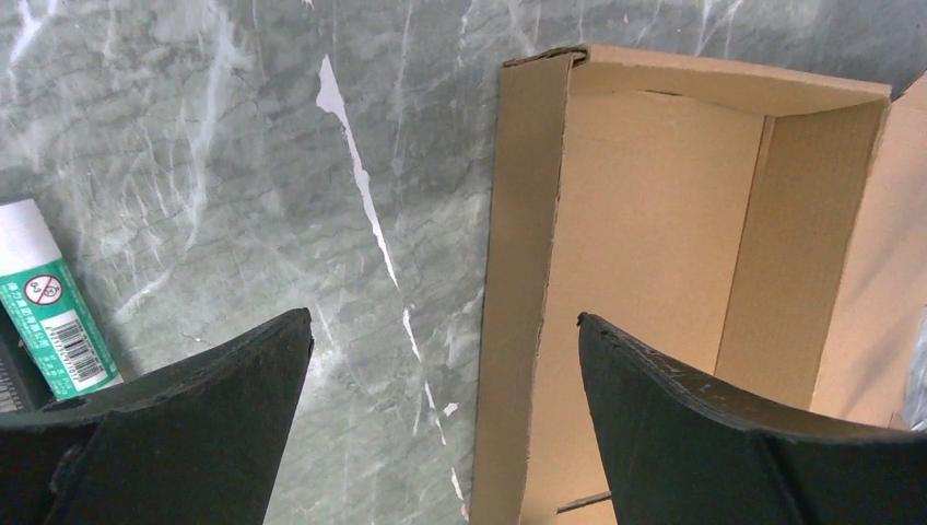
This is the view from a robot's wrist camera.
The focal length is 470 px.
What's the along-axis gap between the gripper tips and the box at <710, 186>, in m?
0.131
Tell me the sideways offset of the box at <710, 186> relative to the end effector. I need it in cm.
15.1 right
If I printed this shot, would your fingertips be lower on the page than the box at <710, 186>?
yes
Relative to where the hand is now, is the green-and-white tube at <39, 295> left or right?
left
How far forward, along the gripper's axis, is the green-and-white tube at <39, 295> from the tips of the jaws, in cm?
0.7
